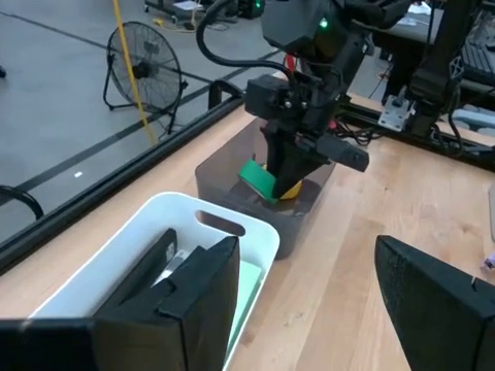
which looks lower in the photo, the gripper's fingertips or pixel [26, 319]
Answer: pixel [26, 319]
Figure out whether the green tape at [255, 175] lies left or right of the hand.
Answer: left
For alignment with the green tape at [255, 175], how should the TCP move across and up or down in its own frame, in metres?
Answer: 0.035 metres left and 0.068 metres down
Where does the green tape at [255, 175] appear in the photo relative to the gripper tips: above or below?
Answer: above
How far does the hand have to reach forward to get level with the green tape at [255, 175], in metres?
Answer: 0.291 metres
